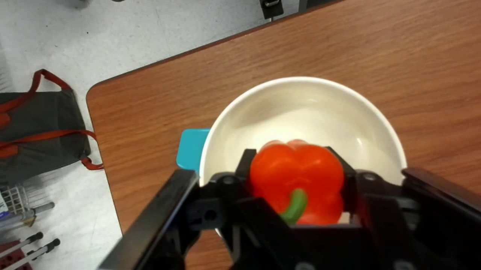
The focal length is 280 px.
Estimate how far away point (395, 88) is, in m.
0.216
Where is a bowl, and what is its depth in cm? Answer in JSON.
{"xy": [304, 108], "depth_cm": 21.9}
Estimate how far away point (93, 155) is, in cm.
106.3
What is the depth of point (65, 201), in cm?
108.9
